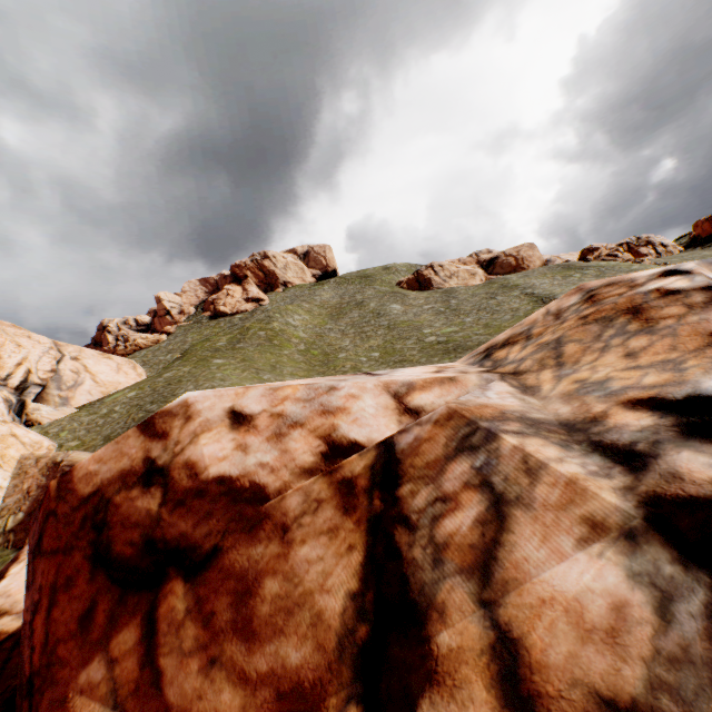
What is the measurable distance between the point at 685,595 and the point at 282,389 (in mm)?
4203

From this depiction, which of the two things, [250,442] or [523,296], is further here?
[523,296]

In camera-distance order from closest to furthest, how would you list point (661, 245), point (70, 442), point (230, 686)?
point (230, 686) < point (70, 442) < point (661, 245)

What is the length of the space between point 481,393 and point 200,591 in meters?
3.61

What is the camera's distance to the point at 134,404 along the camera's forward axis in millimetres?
25125

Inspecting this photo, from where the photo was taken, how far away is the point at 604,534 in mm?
2471

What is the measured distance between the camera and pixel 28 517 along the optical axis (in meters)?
15.1

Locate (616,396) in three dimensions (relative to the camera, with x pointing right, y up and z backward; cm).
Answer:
(262, -41, -357)

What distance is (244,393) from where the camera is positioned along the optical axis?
4.89m

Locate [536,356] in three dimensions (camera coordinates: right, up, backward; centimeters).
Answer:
(254, -1, -500)

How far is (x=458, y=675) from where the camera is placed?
90.4 inches

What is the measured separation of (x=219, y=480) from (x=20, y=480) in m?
20.2

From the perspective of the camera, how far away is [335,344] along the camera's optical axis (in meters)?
40.3

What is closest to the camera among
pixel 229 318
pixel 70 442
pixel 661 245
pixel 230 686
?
pixel 230 686

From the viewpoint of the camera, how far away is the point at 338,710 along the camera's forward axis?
2574mm

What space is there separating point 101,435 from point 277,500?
23333 mm

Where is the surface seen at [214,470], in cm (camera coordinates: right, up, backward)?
(-168, -135, -421)

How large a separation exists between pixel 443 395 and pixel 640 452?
2.24 metres

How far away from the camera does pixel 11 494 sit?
54.2 ft

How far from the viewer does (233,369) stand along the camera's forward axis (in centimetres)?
2895

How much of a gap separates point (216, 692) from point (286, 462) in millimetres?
2048

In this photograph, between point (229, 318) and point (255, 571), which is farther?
point (229, 318)

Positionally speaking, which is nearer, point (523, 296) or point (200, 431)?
point (200, 431)
